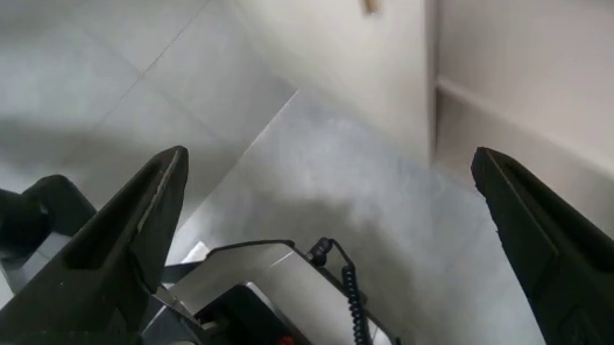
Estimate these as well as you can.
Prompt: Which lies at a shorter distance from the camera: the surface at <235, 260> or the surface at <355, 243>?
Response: surface at <235, 260>

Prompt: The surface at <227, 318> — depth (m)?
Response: 0.703

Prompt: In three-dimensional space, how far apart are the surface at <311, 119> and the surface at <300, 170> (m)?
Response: 0.143

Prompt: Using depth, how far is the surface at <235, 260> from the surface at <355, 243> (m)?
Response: 0.291

